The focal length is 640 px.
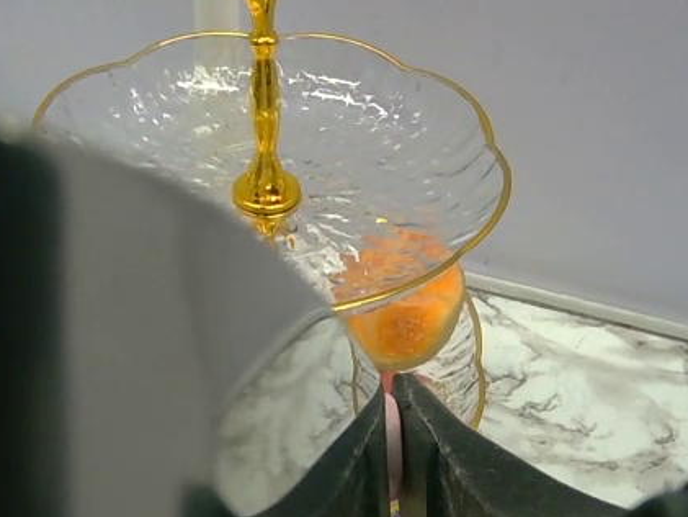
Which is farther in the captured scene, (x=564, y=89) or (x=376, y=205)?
(x=564, y=89)

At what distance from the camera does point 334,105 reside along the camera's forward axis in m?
0.256

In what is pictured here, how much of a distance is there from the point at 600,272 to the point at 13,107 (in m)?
0.516

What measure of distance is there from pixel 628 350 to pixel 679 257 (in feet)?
0.260

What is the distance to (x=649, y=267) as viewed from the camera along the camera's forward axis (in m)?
0.497

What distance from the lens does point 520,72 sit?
432mm

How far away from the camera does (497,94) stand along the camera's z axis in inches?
17.51

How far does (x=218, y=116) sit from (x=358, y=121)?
55 mm

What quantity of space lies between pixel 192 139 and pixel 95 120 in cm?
3.5

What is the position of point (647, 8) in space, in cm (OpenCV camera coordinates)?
(17.8, -14.5, 38.7)

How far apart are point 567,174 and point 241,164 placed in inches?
11.89

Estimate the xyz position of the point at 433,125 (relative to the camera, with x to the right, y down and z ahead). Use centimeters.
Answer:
(3.4, -5.0, 24.6)

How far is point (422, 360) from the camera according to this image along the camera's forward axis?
29.1 centimetres

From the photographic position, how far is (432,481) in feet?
0.294

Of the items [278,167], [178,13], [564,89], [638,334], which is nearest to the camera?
[278,167]

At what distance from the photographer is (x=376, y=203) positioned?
0.233 m

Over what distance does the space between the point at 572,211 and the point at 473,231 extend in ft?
1.030

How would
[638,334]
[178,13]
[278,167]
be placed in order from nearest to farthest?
[278,167] → [178,13] → [638,334]

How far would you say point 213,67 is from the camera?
26.1 cm

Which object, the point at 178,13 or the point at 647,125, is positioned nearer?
the point at 647,125

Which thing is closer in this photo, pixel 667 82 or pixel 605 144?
pixel 667 82

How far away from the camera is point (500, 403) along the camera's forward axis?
43.9 centimetres

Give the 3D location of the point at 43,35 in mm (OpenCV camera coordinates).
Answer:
(-236, -174, 506)
